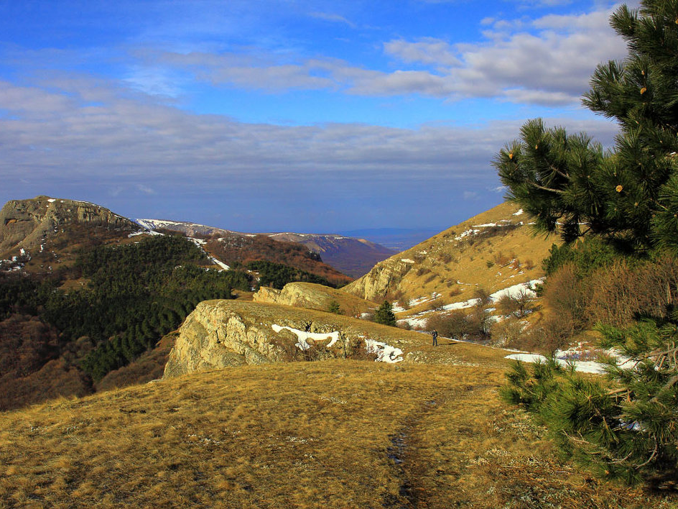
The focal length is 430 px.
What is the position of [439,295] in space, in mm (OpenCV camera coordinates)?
(11896, 4924, 52229)

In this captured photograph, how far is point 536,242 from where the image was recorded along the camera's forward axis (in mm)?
53828

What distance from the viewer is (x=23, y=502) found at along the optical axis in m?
5.70

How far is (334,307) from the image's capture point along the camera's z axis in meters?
34.1

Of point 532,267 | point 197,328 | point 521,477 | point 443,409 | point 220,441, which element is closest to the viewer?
point 521,477

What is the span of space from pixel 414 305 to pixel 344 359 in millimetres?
31130

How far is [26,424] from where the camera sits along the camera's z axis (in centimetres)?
967

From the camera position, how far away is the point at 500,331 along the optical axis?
106ft

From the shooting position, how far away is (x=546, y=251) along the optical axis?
2046 inches

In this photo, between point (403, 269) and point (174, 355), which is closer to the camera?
point (174, 355)

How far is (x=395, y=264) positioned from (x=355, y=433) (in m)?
59.7

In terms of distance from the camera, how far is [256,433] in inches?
369

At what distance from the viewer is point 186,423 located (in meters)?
9.80

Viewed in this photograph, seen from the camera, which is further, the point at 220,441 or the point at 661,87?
the point at 220,441

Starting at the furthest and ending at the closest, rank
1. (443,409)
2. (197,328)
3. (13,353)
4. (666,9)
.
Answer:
1. (13,353)
2. (197,328)
3. (443,409)
4. (666,9)

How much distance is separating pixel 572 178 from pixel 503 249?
182 ft

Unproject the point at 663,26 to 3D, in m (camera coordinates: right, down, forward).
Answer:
(3.66, -2.59, 5.14)

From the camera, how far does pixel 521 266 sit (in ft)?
165

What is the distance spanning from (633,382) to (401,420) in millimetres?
6780

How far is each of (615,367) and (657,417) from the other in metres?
0.79

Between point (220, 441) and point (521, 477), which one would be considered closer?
point (521, 477)

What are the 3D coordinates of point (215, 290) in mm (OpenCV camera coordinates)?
(-19190, 5641, 65919)

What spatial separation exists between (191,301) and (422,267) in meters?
35.6
